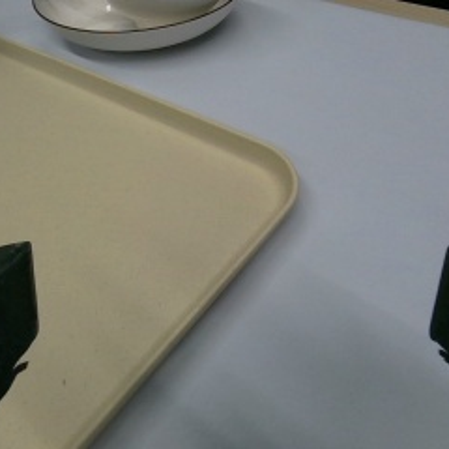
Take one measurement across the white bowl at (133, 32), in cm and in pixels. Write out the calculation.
Physical size ≈ 12.4 cm
Opposite edges: (57, 25), (216, 25)
Size in the image = 216 - 57 = 159 px
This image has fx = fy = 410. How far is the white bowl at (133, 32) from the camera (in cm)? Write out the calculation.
Depth = focal length · physical size / size in the image = 410 · 12.4 / 159 = 32.0 cm
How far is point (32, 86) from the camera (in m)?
0.30
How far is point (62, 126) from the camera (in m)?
0.27
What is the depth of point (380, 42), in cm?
32.3
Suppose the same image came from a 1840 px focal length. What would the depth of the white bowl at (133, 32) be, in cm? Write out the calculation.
Depth = focal length · physical size / size in the image = 1840 · 12.4 / 159 = 143.5 cm
